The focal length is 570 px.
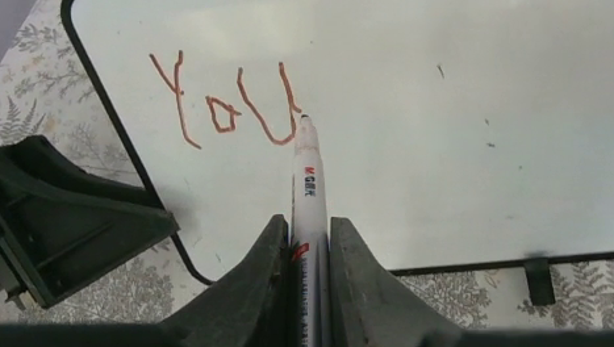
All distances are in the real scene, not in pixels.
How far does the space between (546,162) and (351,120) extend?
0.336 feet

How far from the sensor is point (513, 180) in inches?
11.75

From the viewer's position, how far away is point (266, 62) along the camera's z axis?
28.9cm

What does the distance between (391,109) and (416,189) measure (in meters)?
0.05

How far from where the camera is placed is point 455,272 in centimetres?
34.5

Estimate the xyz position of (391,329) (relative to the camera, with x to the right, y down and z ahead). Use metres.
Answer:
(0.012, 0.021, 0.078)

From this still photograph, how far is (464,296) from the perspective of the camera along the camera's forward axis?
1.156 ft

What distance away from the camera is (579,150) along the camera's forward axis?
28.3cm

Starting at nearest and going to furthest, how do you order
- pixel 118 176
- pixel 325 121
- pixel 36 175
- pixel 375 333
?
1. pixel 375 333
2. pixel 325 121
3. pixel 36 175
4. pixel 118 176

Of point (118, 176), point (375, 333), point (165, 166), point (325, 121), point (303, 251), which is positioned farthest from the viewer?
point (118, 176)

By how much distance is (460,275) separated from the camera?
0.36 metres

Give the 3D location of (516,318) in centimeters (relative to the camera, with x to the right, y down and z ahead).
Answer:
(12.4, 8.6, 33.7)

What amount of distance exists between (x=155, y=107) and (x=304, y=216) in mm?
195

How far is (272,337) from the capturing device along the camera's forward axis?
0.281ft

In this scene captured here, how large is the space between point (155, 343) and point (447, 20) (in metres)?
0.25

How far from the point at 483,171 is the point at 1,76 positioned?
0.54 m

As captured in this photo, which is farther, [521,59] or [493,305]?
[493,305]

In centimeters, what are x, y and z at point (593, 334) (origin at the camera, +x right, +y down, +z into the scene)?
(1.8, 1.0, 3.5)

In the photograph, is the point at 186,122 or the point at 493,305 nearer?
the point at 186,122

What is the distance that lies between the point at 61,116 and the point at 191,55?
31.8 cm

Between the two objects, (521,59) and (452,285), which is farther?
(452,285)

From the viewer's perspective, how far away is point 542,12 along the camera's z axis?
252 millimetres

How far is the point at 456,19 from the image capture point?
26.0cm
